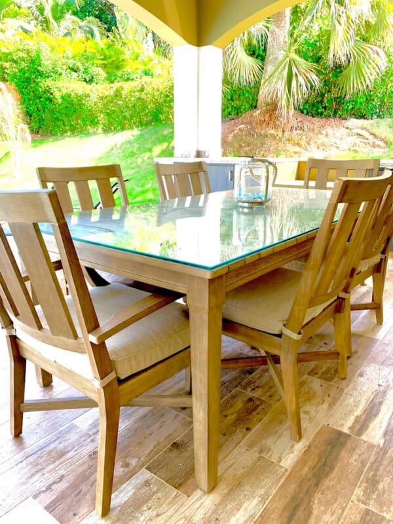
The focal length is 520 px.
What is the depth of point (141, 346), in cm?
158.2
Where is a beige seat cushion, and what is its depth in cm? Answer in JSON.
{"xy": [128, 340], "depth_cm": 158.9}
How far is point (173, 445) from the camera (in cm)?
184.2
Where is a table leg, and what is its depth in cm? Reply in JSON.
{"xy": [206, 374], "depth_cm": 155.5}
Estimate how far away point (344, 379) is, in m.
2.227
